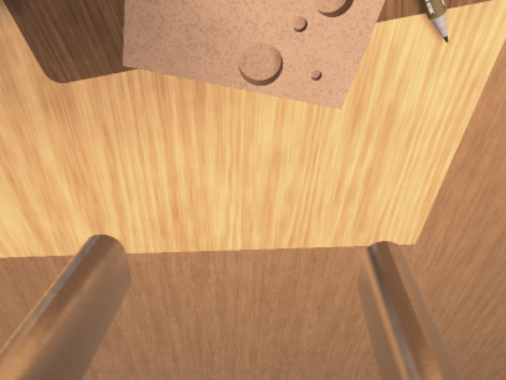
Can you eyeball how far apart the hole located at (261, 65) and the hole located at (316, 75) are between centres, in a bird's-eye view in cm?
4.8 cm

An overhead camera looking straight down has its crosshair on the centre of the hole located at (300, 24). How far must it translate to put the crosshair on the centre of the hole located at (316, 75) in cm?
4.5 cm

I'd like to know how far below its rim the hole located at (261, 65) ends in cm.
1.2 cm

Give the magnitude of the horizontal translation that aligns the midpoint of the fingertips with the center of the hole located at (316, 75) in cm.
7.7 cm

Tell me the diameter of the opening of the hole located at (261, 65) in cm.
3.6 cm

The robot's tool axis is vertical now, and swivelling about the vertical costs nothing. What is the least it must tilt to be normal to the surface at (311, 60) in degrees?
0 degrees

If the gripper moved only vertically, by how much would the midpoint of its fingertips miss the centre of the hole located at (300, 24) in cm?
5.3 cm

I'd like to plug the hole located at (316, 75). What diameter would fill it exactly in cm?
0.9 cm

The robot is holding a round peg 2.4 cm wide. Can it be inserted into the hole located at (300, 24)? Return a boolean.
False

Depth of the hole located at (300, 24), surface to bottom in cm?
0.8 cm

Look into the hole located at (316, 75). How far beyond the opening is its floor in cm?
0.7 cm

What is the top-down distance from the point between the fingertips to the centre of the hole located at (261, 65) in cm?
3.2 cm

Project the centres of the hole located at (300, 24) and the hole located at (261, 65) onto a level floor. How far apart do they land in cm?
4.4 cm

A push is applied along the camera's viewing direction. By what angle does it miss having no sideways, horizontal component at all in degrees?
40 degrees

